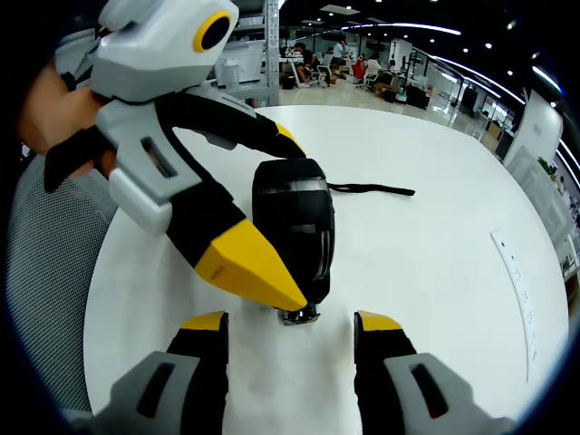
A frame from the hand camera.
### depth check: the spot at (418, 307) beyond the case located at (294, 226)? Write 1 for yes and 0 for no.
1

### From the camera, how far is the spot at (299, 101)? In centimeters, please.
261.0 cm

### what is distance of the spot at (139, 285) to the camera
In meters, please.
0.141 m

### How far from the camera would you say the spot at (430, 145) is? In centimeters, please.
33.5 cm

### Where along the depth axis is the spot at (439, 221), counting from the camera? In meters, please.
0.191 m

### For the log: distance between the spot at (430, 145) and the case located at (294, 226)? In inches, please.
17.7 in

